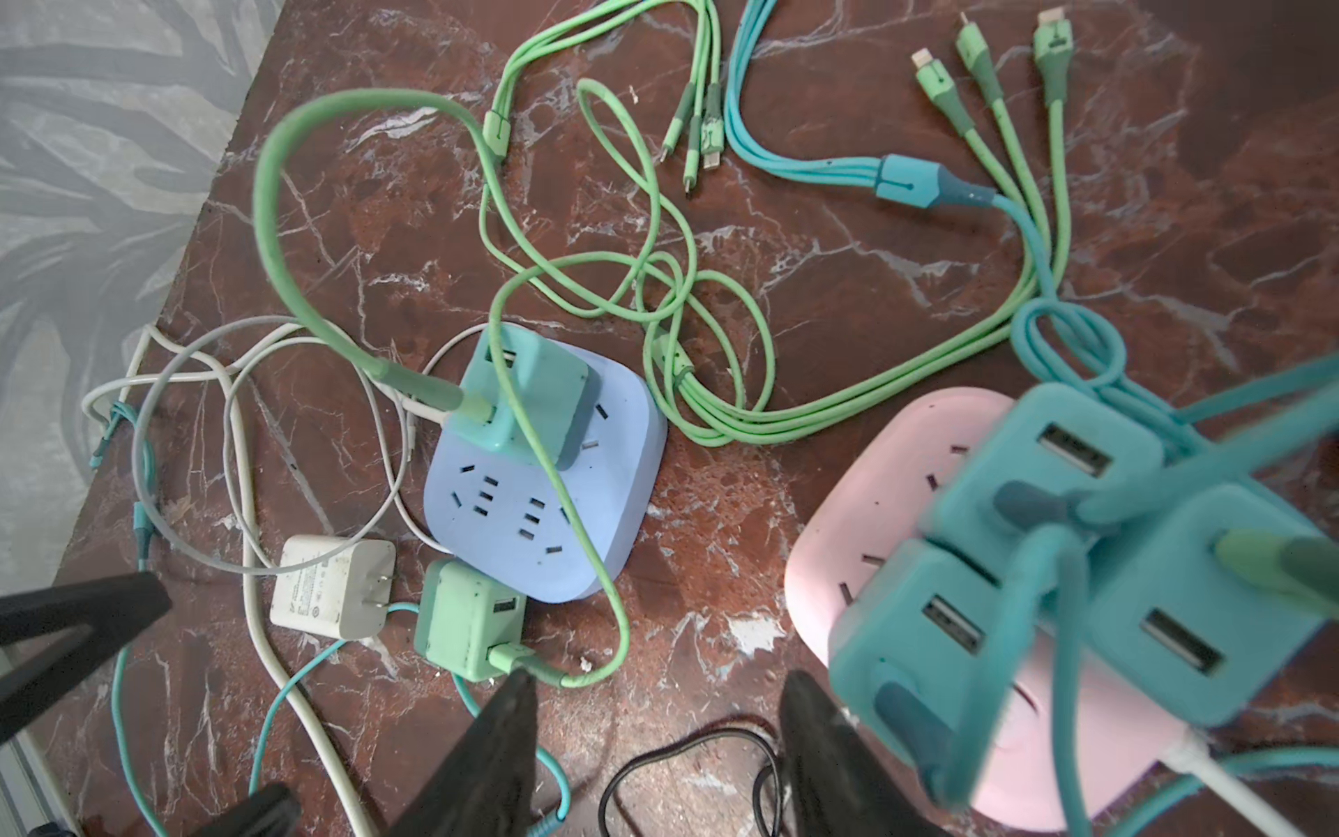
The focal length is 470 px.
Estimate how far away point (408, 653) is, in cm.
25.2
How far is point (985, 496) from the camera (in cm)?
10.4
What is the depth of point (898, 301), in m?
0.19
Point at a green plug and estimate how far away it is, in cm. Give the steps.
Position in the image: (936, 82)
Edges: (917, 51), (967, 132)
Apparent span = sqrt((967 - 917)^2 + (132 - 51)^2) = 95 px
True span: about 3.9 cm
Distance = focal length * true span / apparent span = 470 * 3.9 / 95 = 19.3 cm
